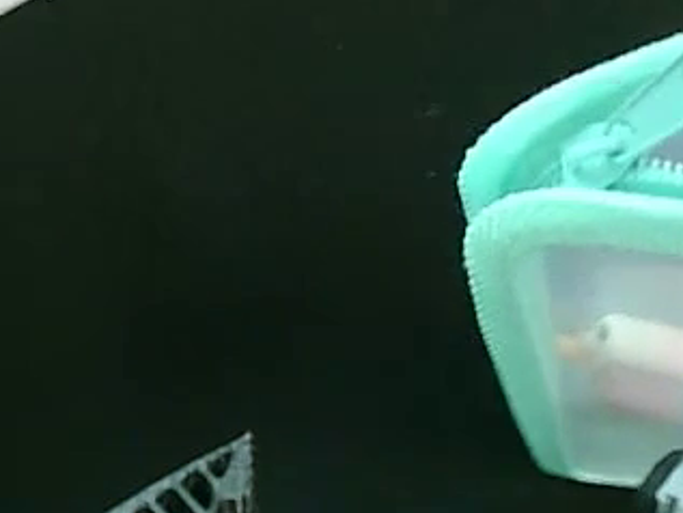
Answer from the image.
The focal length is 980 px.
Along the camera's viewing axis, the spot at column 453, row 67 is 349 mm out.
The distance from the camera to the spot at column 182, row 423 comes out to 341 mm.
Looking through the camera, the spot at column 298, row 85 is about 364 mm away.
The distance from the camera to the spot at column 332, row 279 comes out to 340 mm.
